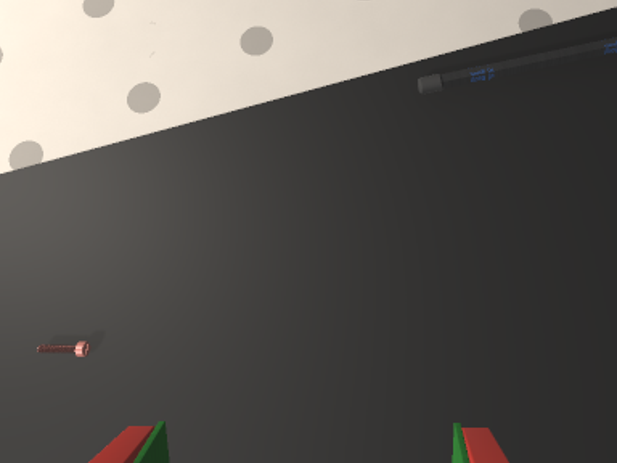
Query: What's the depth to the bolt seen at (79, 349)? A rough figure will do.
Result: 9 inches
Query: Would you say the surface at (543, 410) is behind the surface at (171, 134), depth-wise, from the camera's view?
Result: No
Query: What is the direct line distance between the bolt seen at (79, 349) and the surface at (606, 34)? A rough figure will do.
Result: 10 inches
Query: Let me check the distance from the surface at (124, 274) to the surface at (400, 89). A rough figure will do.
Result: 5 inches
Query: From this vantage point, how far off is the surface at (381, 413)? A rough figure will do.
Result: 8 inches
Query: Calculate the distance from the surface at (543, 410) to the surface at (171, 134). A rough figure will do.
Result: 7 inches
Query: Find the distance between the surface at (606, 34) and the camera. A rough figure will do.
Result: 9 inches
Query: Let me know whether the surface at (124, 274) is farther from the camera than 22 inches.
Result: No
